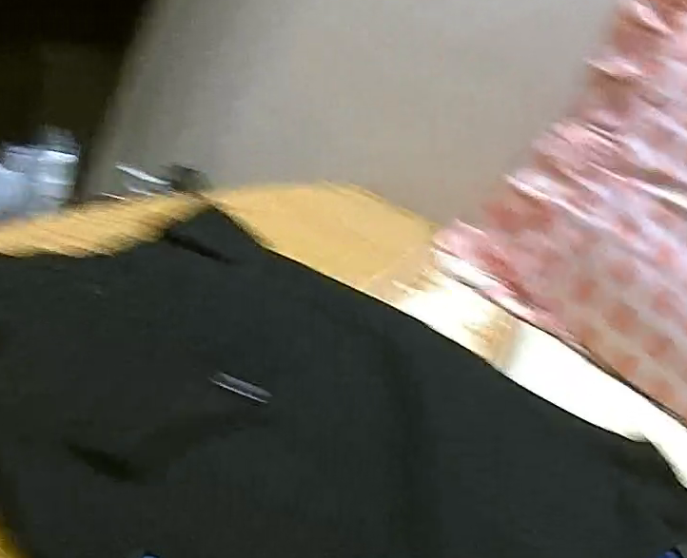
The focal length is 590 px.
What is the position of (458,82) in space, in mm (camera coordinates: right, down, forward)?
(125, -232, 645)

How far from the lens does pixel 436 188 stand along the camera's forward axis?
0.674 meters

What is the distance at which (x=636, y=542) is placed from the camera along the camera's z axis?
22.2 cm

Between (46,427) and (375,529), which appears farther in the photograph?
(375,529)

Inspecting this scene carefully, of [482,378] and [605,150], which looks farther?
[605,150]

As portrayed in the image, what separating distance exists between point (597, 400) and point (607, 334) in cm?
9.7

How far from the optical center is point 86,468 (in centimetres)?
13.9

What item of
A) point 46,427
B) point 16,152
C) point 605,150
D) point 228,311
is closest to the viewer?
point 46,427

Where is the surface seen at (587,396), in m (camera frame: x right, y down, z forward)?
(0.185, 0.086, 0.411)

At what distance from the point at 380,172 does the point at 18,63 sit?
516 millimetres

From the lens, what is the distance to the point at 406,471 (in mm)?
200

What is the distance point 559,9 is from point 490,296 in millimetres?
356

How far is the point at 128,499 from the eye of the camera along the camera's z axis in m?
0.137

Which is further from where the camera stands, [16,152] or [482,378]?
[16,152]

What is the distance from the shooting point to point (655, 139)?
492 mm

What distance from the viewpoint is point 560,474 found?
0.245 m

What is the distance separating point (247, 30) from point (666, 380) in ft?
2.148

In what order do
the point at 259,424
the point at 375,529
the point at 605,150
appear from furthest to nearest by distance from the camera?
the point at 605,150 → the point at 259,424 → the point at 375,529

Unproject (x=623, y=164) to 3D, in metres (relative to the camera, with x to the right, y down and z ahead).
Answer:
(0.257, -0.117, 0.501)

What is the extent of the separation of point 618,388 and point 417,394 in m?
0.304

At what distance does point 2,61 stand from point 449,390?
77.1cm

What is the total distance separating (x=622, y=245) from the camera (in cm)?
48.0

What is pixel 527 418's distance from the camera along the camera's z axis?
276mm
